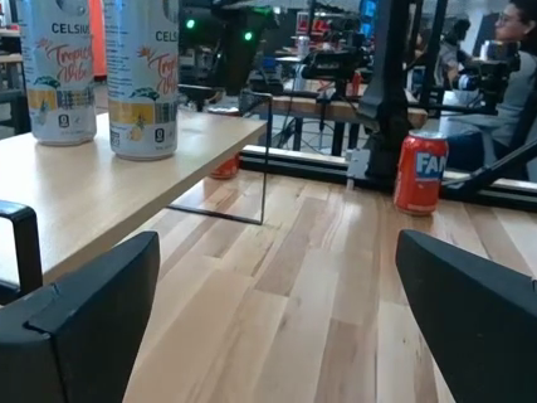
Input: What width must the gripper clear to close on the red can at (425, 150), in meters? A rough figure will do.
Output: 0.06 m
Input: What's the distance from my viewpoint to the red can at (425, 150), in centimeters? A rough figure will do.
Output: 61 cm
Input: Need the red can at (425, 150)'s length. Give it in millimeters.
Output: 128 mm
